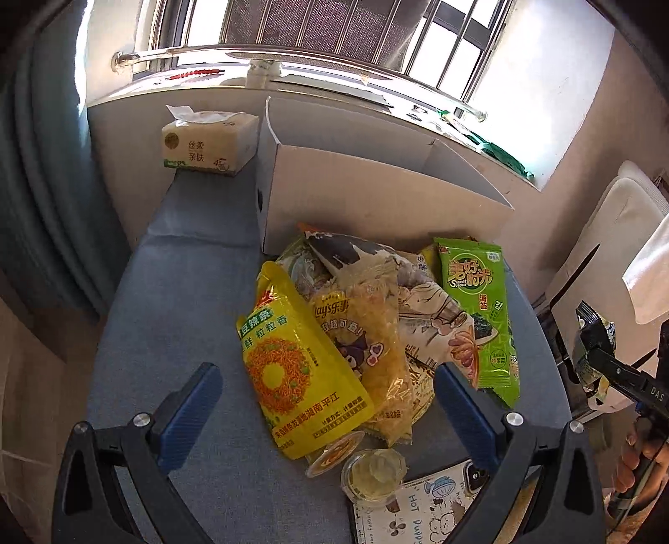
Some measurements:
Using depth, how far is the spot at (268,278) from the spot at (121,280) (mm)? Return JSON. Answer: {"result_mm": 163}
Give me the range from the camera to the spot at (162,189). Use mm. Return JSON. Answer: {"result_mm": 439}
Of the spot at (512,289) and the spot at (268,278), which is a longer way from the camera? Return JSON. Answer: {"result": "spot at (512,289)"}
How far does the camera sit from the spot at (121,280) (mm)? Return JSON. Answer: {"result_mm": 193}
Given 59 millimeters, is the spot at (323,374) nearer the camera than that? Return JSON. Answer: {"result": false}
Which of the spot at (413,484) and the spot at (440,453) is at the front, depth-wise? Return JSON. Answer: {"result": "spot at (413,484)"}
